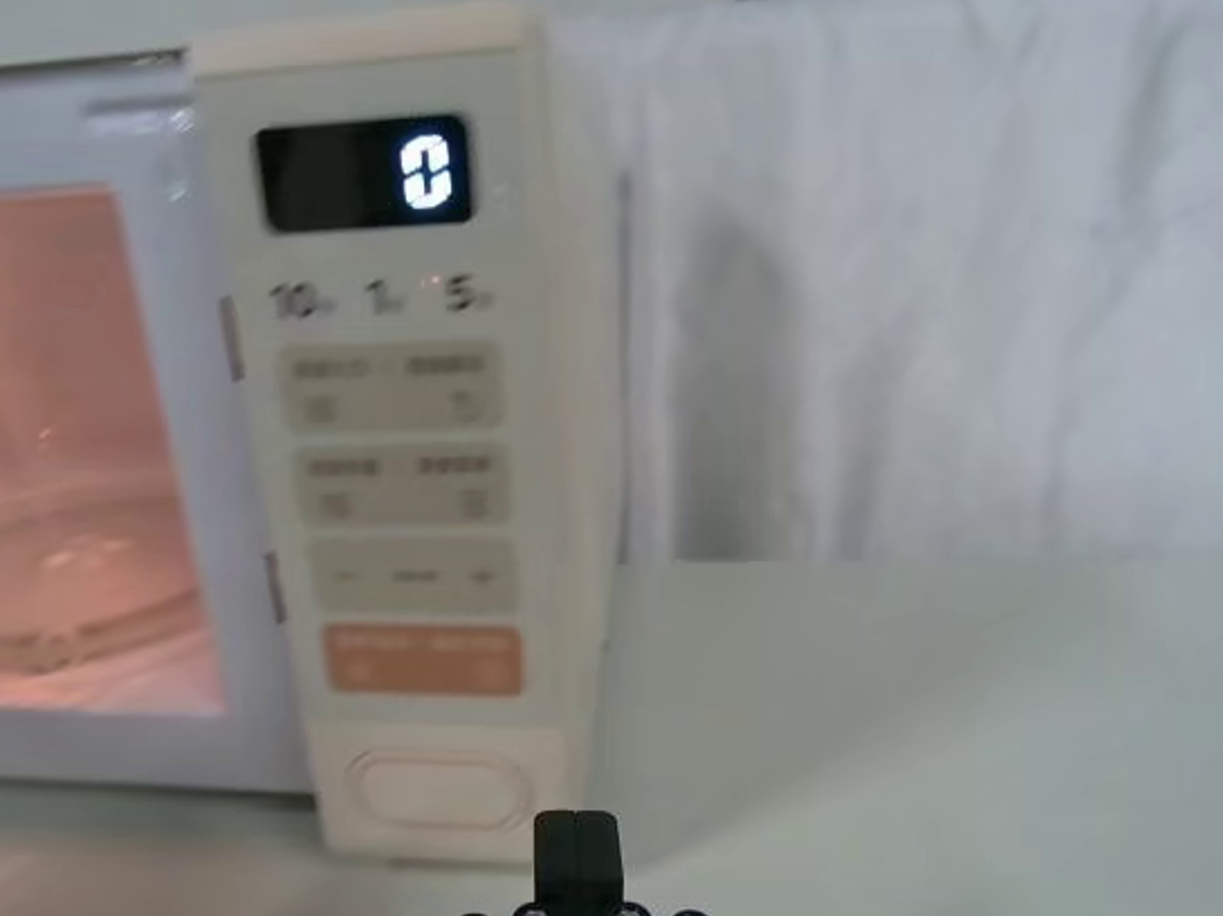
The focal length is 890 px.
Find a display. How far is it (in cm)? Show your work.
Position in the image: (384, 173)
Opposite edges: (260, 181), (471, 167)
Span in the image = √((471 − 260)² + (181 − 167)²) = 211 px
Real span ≈ 5.1 cm
Distance from the camera = focal length × real span / span in the image = 890 × 5.1 / 211 = 21.5 cm
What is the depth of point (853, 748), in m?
0.348
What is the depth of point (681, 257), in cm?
52.6
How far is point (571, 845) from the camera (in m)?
0.153
